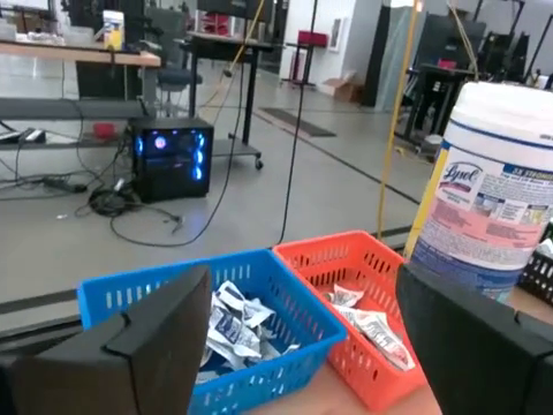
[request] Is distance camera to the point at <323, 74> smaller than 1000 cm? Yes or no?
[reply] yes
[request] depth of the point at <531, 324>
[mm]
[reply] I'd estimate 68 mm.
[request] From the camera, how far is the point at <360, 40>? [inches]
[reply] Roughly 231.1 in.
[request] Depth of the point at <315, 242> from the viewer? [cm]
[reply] The camera is 34.5 cm from the point at <315, 242>.
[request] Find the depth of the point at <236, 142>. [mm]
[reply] That's 3403 mm.
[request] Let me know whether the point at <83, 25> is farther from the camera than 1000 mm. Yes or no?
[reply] yes
